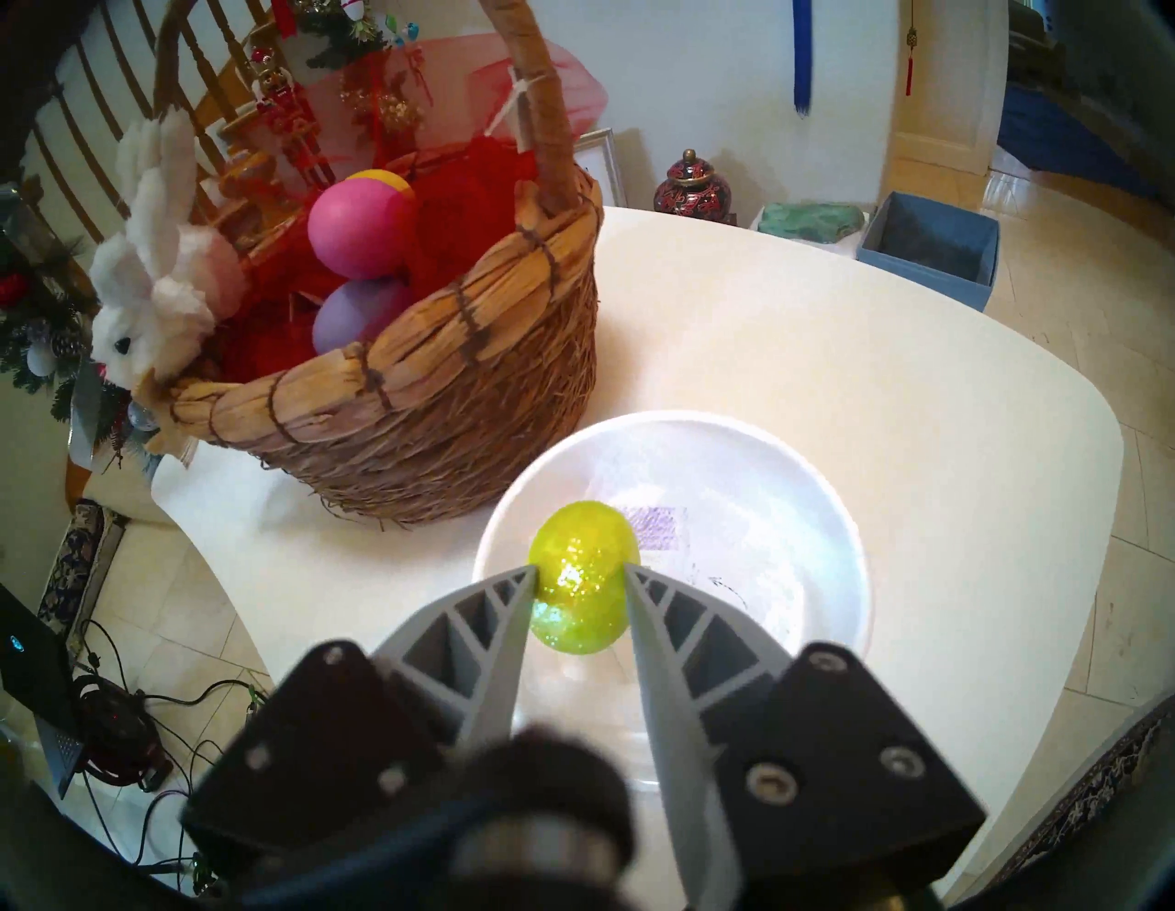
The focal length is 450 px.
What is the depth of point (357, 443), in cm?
17.0
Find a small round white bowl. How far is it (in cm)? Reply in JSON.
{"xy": [819, 502], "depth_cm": 15.7}
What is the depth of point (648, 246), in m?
0.37
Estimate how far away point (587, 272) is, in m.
0.21
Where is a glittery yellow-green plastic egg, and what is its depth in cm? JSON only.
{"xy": [583, 576], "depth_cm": 12.1}
